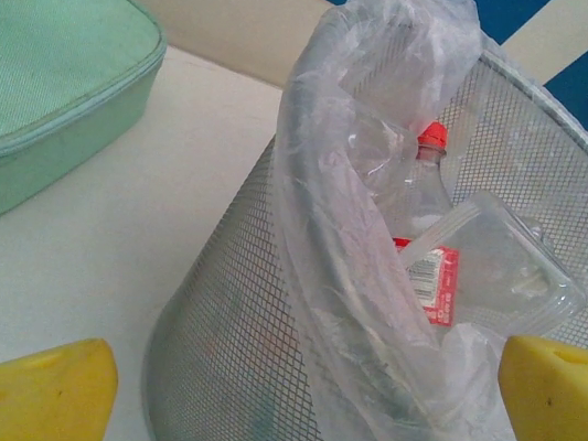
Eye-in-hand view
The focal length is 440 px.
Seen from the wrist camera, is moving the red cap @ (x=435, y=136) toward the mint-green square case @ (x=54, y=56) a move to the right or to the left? left
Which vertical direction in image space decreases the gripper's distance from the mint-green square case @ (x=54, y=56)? up
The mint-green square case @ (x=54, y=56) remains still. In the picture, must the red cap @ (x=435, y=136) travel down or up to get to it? up
